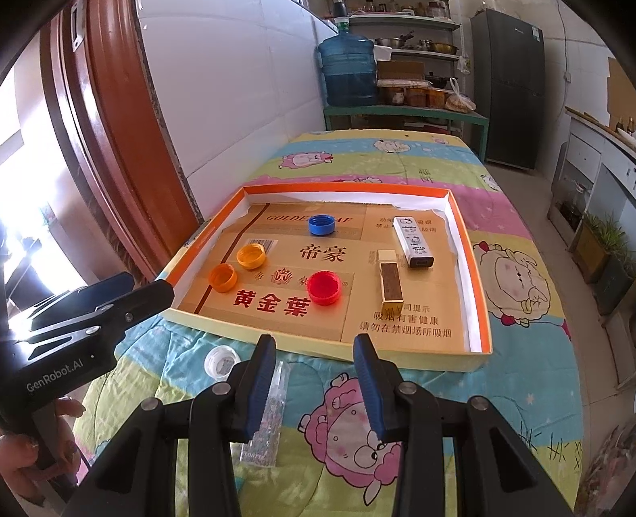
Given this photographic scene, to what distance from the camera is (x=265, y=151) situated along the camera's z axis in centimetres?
56.6

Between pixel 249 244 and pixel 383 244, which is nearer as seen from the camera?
pixel 383 244

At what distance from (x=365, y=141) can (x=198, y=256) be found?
1.634 ft

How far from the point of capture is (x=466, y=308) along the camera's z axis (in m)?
0.190

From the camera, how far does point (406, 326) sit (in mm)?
189

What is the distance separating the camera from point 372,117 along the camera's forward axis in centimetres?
168.1

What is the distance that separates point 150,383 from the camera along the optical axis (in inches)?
6.78

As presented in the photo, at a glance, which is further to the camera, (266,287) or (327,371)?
(266,287)

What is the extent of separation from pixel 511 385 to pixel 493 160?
2.263 metres

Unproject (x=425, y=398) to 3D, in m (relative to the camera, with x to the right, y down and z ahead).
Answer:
(0.036, 0.046, 0.068)

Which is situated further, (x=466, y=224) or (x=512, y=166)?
(x=512, y=166)

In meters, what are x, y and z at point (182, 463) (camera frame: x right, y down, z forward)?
(-0.106, 0.155, 0.119)

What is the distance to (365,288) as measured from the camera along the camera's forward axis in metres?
0.222

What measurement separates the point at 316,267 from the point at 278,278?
4.0cm

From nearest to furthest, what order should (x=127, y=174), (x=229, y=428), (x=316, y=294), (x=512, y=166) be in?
(x=229, y=428) < (x=316, y=294) < (x=127, y=174) < (x=512, y=166)

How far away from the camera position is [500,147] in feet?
5.051

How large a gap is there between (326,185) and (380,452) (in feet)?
1.009

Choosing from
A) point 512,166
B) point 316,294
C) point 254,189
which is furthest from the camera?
point 512,166

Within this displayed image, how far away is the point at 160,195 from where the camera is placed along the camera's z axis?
29.5 cm

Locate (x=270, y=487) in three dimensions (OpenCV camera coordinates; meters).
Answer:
(-0.032, 0.150, 0.109)

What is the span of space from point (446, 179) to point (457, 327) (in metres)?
0.298

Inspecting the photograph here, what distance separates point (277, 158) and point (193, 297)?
414mm

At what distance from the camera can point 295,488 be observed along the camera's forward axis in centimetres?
10.8
